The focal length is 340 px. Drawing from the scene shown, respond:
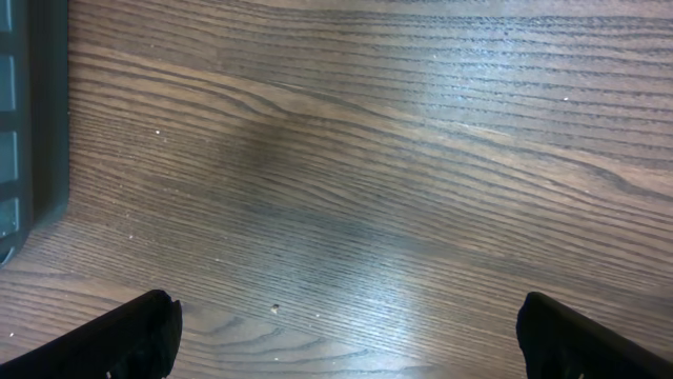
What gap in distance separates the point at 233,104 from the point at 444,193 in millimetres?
136

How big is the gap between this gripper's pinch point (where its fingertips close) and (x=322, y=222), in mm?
125

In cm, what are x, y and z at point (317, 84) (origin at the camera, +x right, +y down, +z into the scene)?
(-1.2, -6.1, 19.5)

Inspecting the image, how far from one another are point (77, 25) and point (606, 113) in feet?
1.00

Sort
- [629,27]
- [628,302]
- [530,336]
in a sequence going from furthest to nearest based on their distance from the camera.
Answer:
1. [628,302]
2. [629,27]
3. [530,336]

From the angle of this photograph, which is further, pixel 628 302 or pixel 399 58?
pixel 628 302

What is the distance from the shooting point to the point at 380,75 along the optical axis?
0.19 metres

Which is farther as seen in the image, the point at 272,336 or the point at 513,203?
the point at 272,336

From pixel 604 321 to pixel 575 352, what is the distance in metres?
0.20

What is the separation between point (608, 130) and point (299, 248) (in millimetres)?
192

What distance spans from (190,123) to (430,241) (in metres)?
0.17

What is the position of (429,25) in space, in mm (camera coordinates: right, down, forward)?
(49, -88, 181)

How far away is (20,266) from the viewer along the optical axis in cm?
25.5

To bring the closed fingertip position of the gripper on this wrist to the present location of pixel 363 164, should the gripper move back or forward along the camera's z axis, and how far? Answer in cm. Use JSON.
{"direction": "forward", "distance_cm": 11.0}

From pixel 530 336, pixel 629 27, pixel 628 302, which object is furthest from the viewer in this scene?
pixel 628 302

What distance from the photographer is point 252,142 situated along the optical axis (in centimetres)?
20.9

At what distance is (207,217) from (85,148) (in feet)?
0.30

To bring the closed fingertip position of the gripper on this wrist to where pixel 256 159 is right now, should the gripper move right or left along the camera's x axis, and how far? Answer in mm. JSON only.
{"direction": "left", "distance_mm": 50}

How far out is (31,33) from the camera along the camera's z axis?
171 mm

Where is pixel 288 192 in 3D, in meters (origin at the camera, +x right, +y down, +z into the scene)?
(-0.031, 0.001, 0.215)

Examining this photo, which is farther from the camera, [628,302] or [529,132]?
[628,302]

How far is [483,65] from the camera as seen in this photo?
184 mm

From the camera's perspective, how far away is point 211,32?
0.19 metres

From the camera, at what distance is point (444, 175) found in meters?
0.20

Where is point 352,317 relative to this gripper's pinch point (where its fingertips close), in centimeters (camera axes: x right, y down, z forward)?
(1.1, 5.4, 14.0)

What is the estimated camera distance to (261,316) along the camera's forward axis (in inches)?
9.59

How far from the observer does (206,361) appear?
0.856 ft
